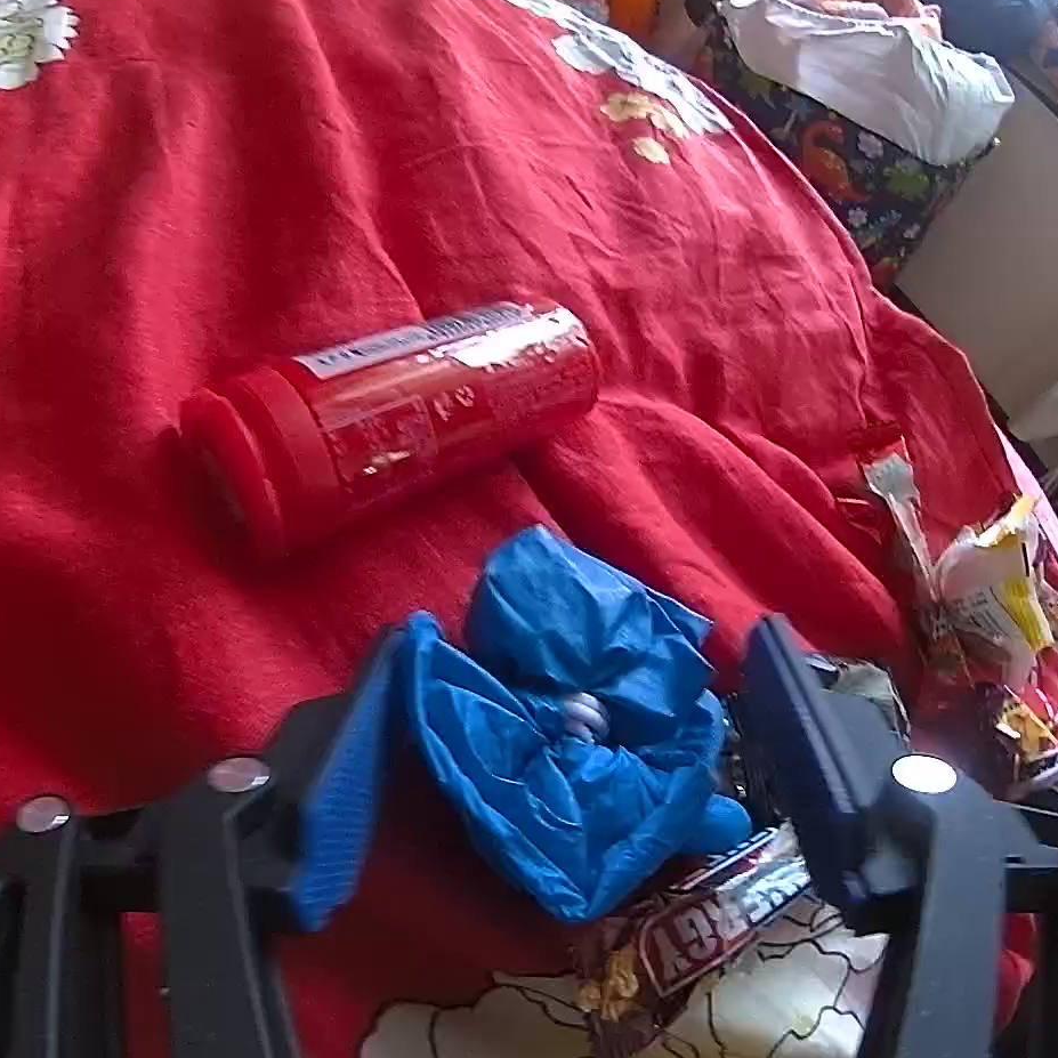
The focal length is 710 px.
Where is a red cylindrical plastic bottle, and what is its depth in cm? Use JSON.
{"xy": [309, 442], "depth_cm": 11.4}
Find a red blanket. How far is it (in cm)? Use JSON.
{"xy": [5, 184], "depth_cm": 14.1}
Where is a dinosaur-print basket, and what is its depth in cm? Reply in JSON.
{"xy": [887, 194], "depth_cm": 97.0}
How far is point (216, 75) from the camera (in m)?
0.202
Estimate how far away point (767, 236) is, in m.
0.278
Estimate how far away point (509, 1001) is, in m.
0.098
